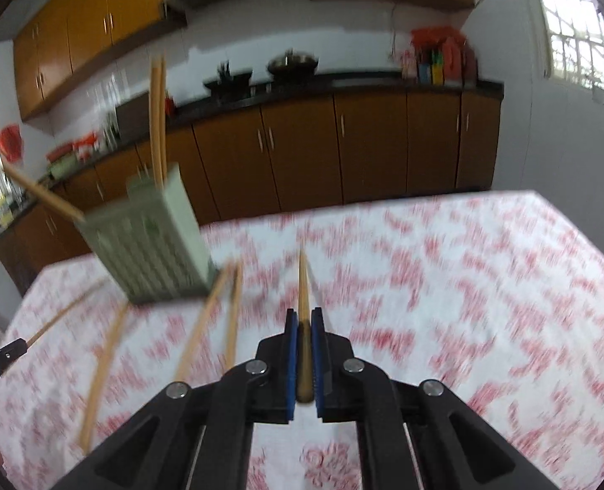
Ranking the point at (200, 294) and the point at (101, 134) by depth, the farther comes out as the point at (101, 134).
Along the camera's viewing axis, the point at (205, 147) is one hundred twenty-four centimetres out.
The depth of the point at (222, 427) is five centimetres.
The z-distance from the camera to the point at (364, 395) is six centimetres.
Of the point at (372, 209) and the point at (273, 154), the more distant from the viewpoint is the point at (273, 154).
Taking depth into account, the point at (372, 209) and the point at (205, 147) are one hundred sixteen centimetres apart.
